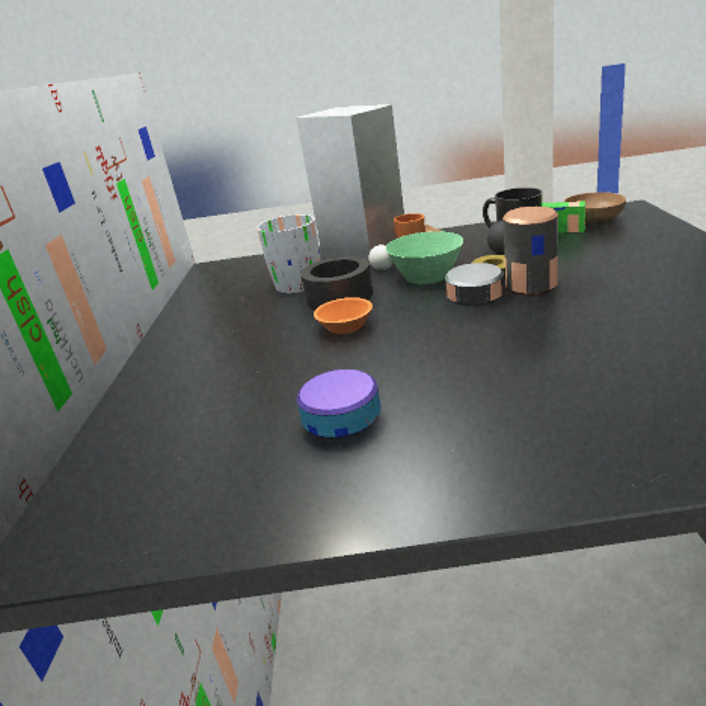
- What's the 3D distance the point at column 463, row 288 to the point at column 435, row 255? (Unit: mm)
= 89
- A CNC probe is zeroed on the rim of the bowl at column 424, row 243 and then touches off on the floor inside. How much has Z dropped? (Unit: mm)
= 45
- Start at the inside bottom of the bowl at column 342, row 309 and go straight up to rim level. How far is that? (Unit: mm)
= 23
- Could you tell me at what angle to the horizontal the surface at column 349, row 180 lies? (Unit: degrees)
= 90
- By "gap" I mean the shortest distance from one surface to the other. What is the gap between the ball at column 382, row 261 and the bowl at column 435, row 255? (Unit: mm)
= 17
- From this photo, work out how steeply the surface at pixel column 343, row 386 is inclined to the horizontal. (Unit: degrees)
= 0
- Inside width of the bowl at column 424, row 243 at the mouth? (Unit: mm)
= 121
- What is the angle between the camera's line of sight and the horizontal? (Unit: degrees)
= 27
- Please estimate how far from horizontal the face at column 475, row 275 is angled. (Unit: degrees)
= 1
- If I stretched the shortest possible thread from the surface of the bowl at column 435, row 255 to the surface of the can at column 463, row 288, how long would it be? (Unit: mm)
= 23
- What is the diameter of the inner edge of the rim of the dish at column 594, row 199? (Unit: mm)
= 106
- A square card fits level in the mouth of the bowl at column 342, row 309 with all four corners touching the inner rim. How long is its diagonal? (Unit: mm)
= 73
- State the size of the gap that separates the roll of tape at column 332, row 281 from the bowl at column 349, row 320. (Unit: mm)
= 18
